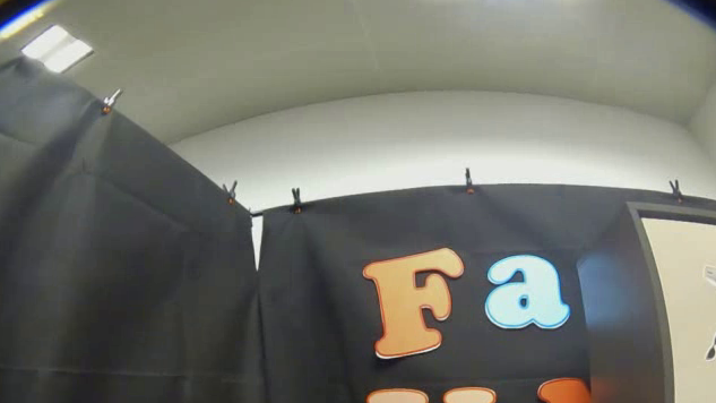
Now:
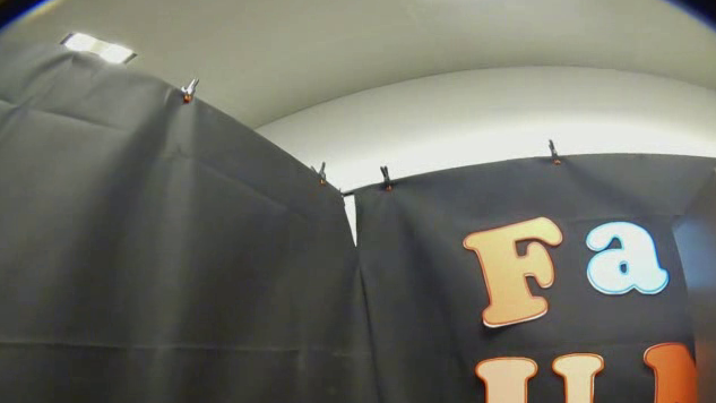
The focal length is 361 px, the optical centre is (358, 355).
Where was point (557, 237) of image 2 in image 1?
[458, 269]
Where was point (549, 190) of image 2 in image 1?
[458, 220]
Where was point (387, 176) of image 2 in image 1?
[298, 198]
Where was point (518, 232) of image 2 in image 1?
[419, 263]
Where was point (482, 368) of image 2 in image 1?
[373, 399]
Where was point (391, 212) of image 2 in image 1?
[297, 236]
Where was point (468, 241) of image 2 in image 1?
[368, 270]
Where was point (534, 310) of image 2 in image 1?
[427, 343]
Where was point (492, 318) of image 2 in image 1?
[385, 349]
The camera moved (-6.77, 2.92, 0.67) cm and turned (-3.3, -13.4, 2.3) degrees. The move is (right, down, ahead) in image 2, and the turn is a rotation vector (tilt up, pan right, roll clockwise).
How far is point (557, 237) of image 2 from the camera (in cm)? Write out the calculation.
In image 1: (458, 269)
Lens distortion: too large to triangulate
Depth ≈ 86.9 cm
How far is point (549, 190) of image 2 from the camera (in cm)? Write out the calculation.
In image 1: (458, 220)
Lens distortion: too large to triangulate
Depth ≈ 88.0 cm
